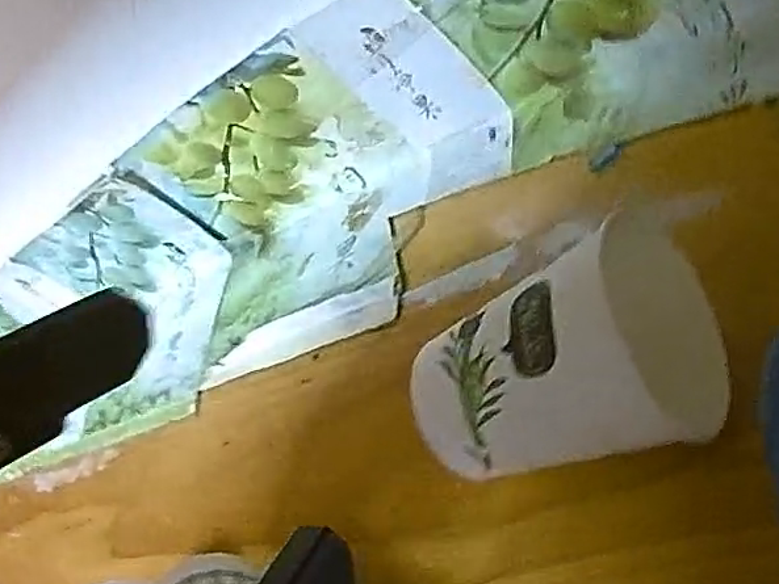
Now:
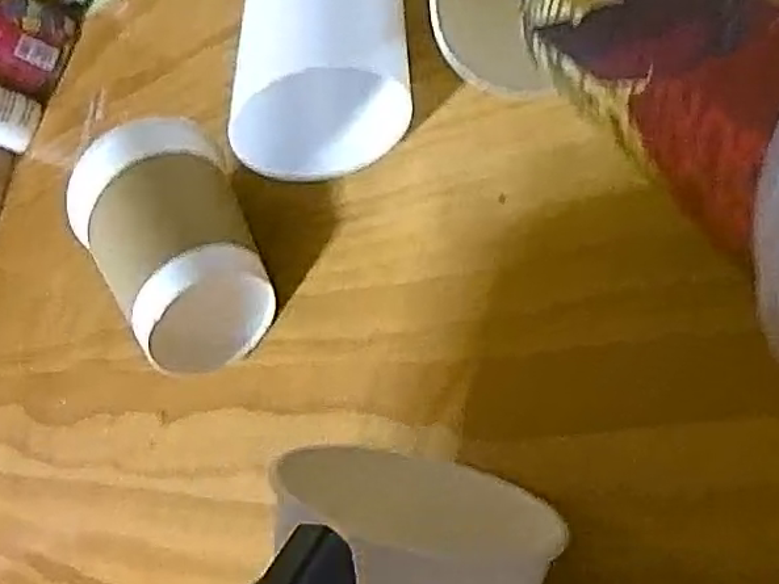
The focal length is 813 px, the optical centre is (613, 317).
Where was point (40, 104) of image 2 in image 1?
out of view
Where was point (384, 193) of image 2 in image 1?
out of view
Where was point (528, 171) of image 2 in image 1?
out of view
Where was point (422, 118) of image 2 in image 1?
out of view
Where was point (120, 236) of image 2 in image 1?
out of view
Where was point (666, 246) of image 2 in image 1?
out of view
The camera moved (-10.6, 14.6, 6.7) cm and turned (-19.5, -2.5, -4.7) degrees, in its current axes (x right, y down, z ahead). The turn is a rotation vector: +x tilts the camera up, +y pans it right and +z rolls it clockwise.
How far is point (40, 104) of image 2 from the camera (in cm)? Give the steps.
Match in image 1: out of view, so can't triangulate
Depth: about 49.5 cm
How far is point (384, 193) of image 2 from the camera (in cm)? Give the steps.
Match in image 1: out of view, so can't triangulate
Depth: about 27.0 cm
